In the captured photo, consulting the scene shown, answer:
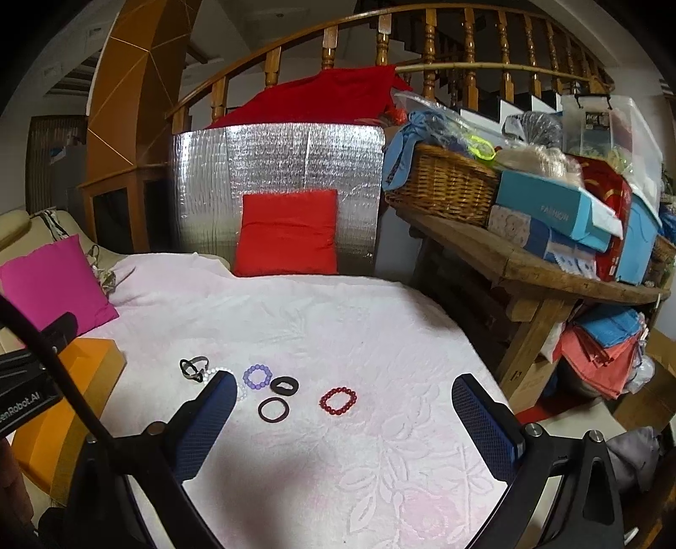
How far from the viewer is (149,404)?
345 mm

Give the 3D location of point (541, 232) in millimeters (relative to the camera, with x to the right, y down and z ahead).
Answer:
(469, -151, 464)

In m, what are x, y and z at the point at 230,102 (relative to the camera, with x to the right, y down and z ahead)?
(-1.823, -3.172, 3.067)

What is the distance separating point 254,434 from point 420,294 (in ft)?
2.195

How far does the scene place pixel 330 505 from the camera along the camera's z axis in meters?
0.256

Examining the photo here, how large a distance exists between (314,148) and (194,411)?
44.44 inches

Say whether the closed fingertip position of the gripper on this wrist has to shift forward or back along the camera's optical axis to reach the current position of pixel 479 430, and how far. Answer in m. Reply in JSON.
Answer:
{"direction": "back", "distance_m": 0.050}

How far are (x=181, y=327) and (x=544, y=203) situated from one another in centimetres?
94.1

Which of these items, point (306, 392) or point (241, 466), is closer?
point (241, 466)

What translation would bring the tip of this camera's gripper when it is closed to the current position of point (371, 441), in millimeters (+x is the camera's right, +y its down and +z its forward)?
(43, 184, 222)

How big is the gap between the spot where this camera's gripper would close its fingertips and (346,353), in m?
0.418

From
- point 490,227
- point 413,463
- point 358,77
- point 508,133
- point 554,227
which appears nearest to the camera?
point 413,463

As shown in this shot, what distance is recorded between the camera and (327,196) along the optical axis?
1060 millimetres

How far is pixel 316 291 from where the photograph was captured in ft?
2.567

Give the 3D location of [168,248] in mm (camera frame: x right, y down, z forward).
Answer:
(-872, -242, 1082)

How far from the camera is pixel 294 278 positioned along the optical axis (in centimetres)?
85.7

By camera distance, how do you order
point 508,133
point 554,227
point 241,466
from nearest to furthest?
point 241,466 → point 554,227 → point 508,133

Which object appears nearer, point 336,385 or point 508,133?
point 336,385

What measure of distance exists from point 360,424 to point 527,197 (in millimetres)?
651

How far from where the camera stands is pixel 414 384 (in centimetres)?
46.6

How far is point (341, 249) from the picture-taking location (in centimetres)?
120.7

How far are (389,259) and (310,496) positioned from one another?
1134 mm

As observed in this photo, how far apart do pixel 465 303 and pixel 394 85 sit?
102.0 cm

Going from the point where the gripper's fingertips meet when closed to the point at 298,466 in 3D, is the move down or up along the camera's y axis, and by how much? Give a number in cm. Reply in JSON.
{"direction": "down", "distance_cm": 20.0}

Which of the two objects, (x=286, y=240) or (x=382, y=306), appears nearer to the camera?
(x=382, y=306)

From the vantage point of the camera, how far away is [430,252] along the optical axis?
3.912 ft

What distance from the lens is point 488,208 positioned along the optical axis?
670 millimetres
